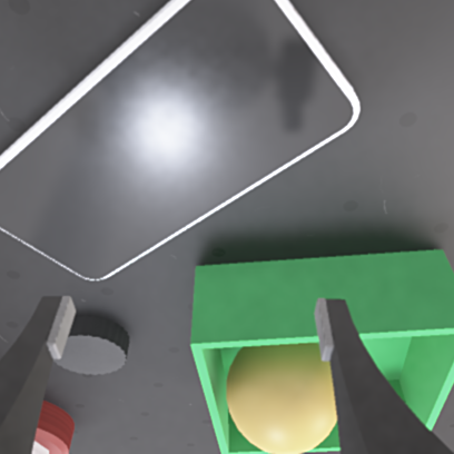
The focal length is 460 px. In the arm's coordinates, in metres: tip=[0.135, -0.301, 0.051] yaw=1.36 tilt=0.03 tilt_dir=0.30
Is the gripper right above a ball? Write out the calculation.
Ball: at (282, 396)
Where the gripper would land: (201, 196)
Offset right in the image ≈ 0.034 m
Offset up in the image ≈ -0.085 m
Image right, in the arm's axes = (cos(yaw), sin(yaw)) = (cos(1.36), sin(1.36)) = (0.209, 0.978)
Image up, in the arm's axes = (-sin(yaw), cos(yaw)) = (-0.978, 0.209)
Move = offset right × image right + offset up × image up = 0.034 × (0.209, 0.978) + (-0.085) × (-0.978, 0.209) = (0.090, 0.015) m
New position = tip + move = (0.135, -0.301) + (0.090, 0.015) = (0.225, -0.286) m
Distance to move = √(0.090² + 0.015²) = 0.091 m
Lined up (within 0.02 m)? 0.091 ≥ 0.02, so no
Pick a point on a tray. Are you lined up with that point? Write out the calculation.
Tray: at (375, 309)
Where the gripper would land: (201, 196)
Offset right in the image ≈ 0.072 m
Offset up in the image ≈ -0.044 m
Image right, in the arm's axes = (cos(yaw), sin(yaw)) = (cos(1.36), sin(1.36)) = (0.209, 0.978)
Image up, in the arm's axes = (-sin(yaw), cos(yaw)) = (-0.978, 0.209)
Move = offset right × image right + offset up × image up = 0.072 × (0.209, 0.978) + (-0.044) × (-0.978, 0.209) = (0.058, 0.061) m
New position = tip + move = (0.135, -0.301) + (0.058, 0.061) = (0.193, -0.240) m
Distance to move = √(0.058² + 0.061²) = 0.084 m
Lined up (within 0.02 m)? 0.084 ≥ 0.02, so no
